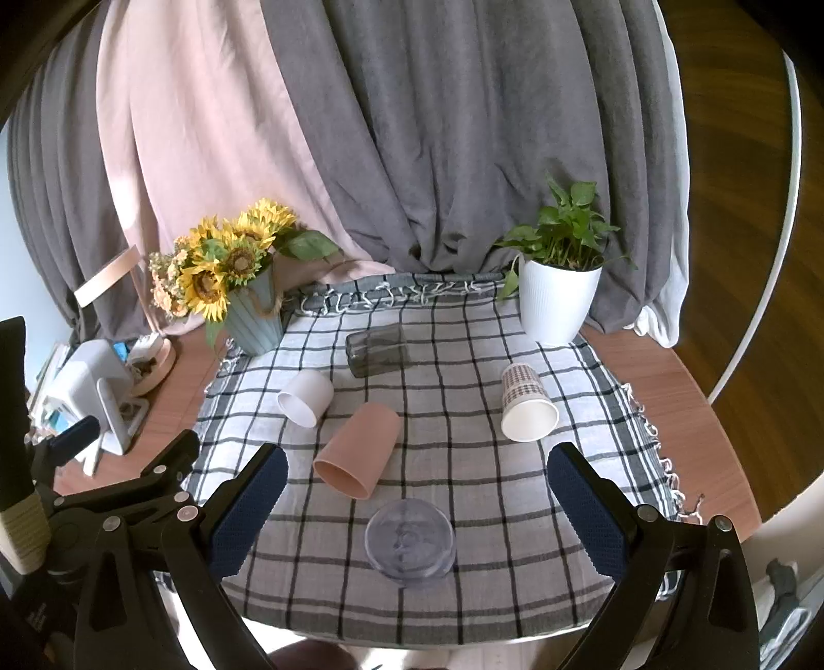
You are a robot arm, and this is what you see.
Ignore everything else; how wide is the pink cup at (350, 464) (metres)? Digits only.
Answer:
0.067
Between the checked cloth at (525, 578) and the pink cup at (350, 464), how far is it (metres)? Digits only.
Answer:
0.223
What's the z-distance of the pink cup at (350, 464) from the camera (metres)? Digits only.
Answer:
0.313
